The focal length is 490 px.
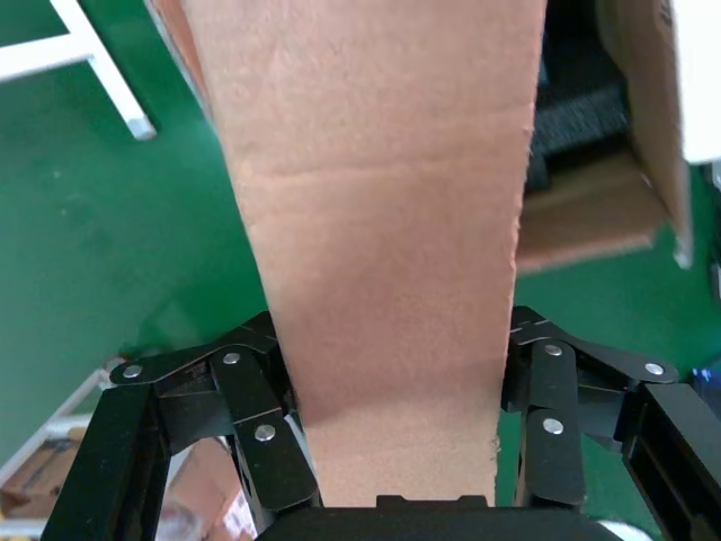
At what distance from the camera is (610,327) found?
53.07 inches

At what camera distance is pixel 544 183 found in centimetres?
49.5

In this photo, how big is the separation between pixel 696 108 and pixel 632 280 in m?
0.93

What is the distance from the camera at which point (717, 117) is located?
0.44m

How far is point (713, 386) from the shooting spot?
1.39 m

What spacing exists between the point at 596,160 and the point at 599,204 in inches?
2.11

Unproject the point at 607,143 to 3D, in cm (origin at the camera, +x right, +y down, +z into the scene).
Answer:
(24.8, -12.7, 48.7)

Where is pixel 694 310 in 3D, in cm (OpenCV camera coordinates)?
(88.4, 10.6, 127.8)

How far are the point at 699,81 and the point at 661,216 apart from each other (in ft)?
0.42

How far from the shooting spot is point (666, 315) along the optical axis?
130.1 cm

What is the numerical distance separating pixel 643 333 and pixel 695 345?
0.471 ft

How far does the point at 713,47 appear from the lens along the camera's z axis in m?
0.41

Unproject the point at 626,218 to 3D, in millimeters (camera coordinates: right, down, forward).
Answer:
(243, -48, 443)

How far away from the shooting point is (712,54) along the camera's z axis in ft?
1.37

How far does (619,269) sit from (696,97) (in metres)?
0.90

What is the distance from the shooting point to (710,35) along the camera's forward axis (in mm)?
409

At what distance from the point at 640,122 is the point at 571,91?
67 millimetres

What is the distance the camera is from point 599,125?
0.45 metres
